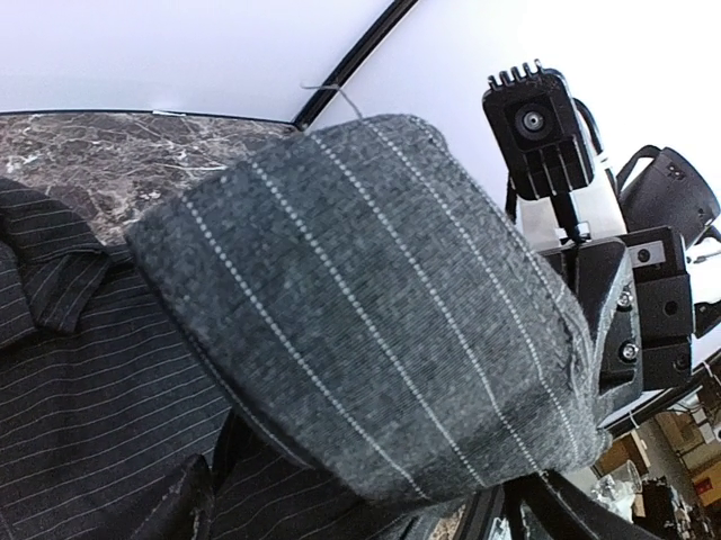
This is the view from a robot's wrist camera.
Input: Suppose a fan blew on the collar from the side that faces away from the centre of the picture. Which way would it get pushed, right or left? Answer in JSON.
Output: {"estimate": "right"}
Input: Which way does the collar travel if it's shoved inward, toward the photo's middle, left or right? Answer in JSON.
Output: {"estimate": "right"}
